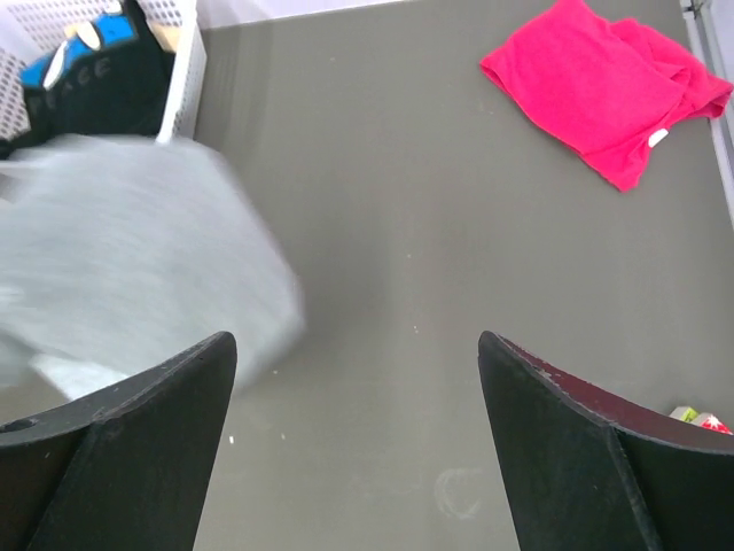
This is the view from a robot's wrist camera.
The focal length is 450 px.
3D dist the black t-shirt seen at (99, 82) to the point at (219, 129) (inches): 6.2
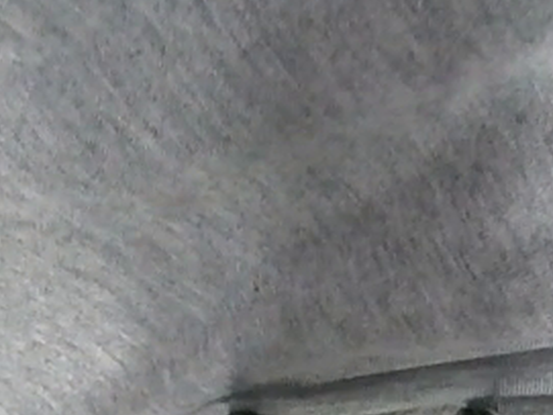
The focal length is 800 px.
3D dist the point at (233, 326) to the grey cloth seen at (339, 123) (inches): 1.6
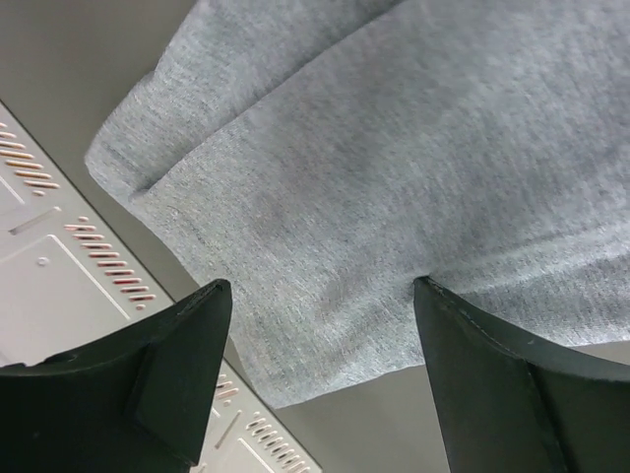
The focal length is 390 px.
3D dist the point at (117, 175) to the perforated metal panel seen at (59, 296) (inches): 2.8
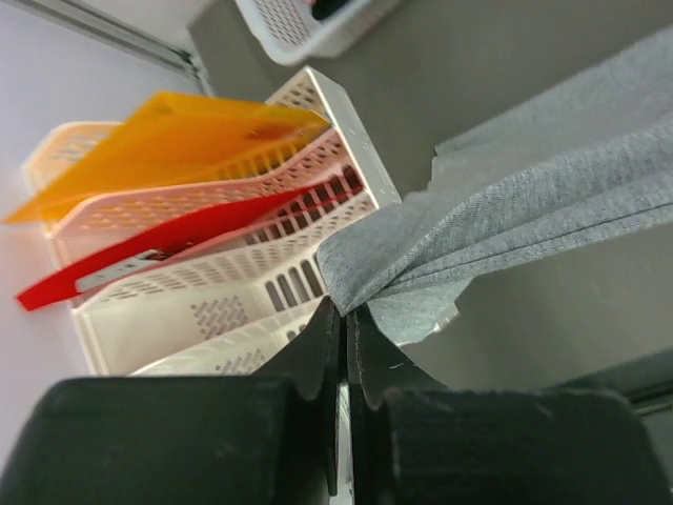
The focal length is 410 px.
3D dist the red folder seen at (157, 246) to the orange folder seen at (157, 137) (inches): 3.4
